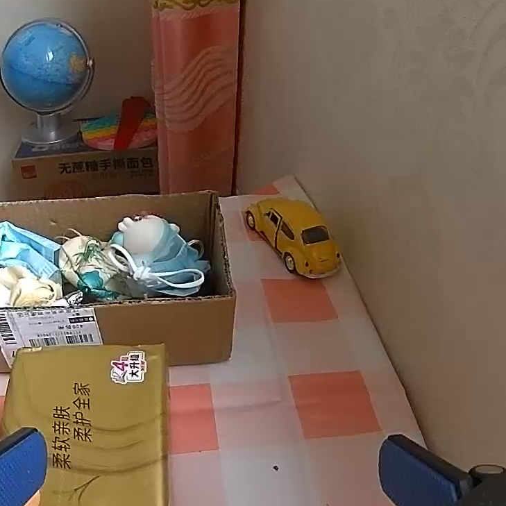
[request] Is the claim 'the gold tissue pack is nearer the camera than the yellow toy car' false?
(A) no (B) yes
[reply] (A) no
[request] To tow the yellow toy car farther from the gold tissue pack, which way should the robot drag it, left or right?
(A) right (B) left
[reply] (A) right
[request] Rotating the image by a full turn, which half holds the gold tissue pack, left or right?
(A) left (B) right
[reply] (A) left
